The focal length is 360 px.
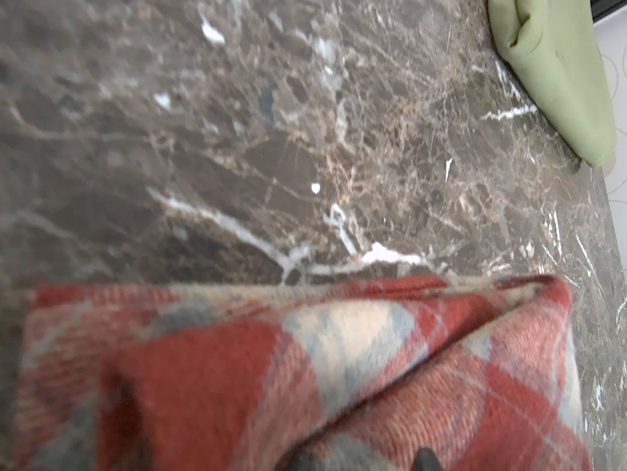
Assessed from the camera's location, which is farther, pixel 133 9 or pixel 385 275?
pixel 385 275

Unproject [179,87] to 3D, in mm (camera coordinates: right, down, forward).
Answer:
(-39, -41, 118)

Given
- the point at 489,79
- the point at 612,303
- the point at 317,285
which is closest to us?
the point at 317,285

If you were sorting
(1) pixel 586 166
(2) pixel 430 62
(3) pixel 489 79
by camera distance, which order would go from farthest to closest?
(1) pixel 586 166 > (3) pixel 489 79 > (2) pixel 430 62

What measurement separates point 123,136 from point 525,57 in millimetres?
284

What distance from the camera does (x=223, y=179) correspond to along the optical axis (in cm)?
11.9

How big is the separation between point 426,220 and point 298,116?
0.266 feet

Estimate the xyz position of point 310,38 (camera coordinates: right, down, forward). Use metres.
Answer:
(0.000, -0.075, 0.157)

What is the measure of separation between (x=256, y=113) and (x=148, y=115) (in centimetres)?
3.5

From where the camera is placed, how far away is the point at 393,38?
196 millimetres

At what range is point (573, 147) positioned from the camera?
1.173 feet

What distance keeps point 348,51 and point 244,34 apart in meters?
0.053

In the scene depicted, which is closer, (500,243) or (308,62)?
(308,62)

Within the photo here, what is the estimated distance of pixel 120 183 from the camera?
0.334 ft

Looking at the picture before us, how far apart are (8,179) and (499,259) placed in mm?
231

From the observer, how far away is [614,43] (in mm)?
505

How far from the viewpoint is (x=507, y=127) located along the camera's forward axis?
270 millimetres

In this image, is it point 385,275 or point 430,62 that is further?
point 430,62

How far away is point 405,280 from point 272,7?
0.372 ft

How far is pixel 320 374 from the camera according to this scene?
0.091 m

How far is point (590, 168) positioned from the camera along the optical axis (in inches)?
16.02

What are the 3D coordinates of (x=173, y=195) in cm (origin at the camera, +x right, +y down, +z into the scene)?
(-3.8, -1.0, 10.9)

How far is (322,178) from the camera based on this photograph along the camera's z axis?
144 mm
